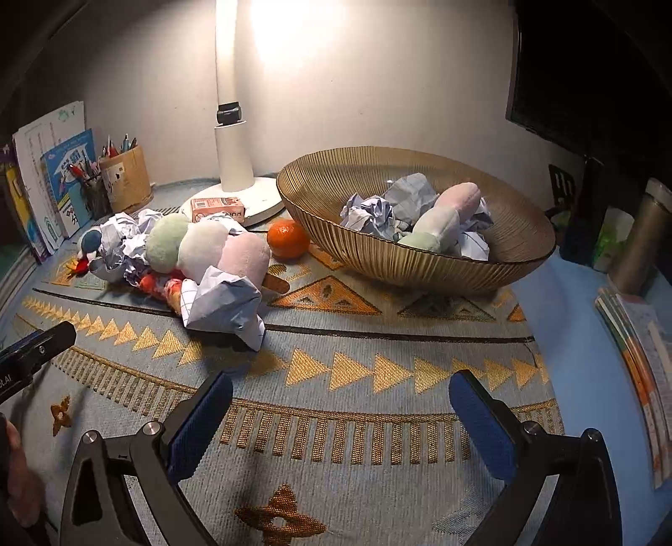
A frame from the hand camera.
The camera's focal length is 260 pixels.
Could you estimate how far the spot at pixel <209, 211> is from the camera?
22.5 cm
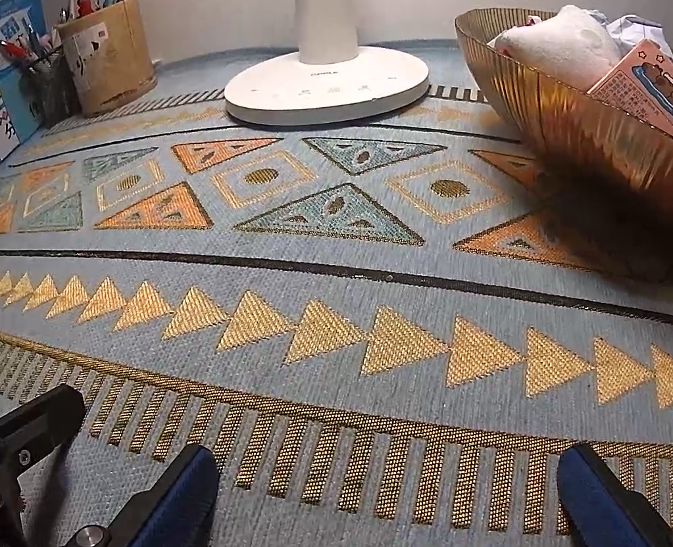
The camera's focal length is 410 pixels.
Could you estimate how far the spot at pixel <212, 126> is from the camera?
27.8 cm
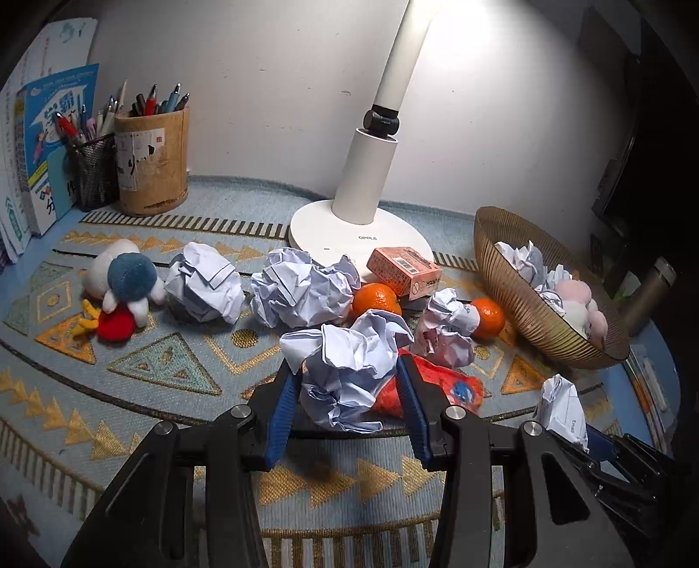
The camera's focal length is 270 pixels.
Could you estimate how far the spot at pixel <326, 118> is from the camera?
27.7 cm
